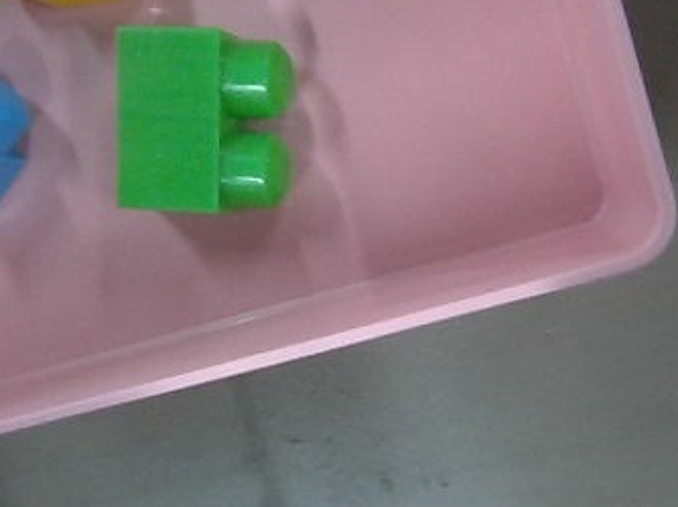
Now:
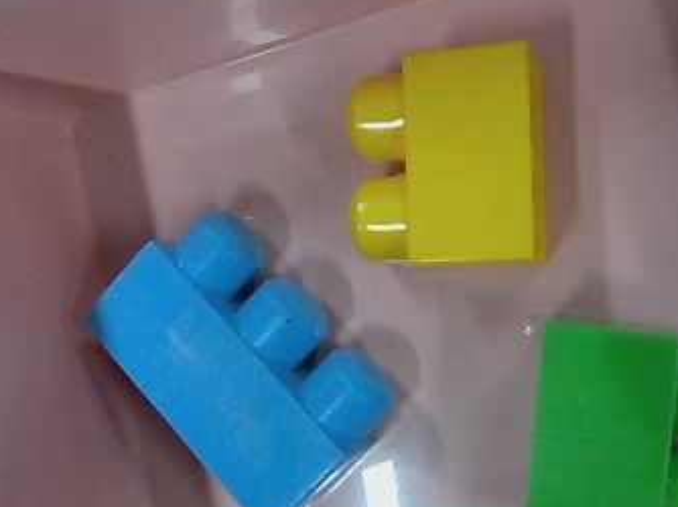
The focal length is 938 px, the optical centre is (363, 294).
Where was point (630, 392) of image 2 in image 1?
[183, 78]
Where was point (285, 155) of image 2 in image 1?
out of view
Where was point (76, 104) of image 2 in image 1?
out of view
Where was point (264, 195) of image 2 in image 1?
out of view
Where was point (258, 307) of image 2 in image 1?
out of view
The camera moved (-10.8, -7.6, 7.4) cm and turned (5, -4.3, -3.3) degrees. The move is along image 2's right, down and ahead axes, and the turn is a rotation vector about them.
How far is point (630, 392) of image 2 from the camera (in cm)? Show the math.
Same point in image 1: (183, 78)
Lens distortion: small
With the camera's turn undone = (183, 78) rotated by (-5, 4.3, 3.3) degrees = (267, 157)
Shift in x = 267 − 630 = -363 px
Pixels from centre = 267 − 363 = -96 px
Depth = (focal length × move right − pixels from centre × move ahead) ÷ shift = (938 × (-10.8) − (-96) × 7.4) ÷ (-363) = (-10130.4 − (-710.4)) ÷ (-363) = -9420 ÷ (-363) = 26.0 cm
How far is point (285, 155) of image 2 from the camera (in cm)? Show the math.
Same point in image 1: out of view, so can't triangulate
Depth by eye ≈ 32.0 cm
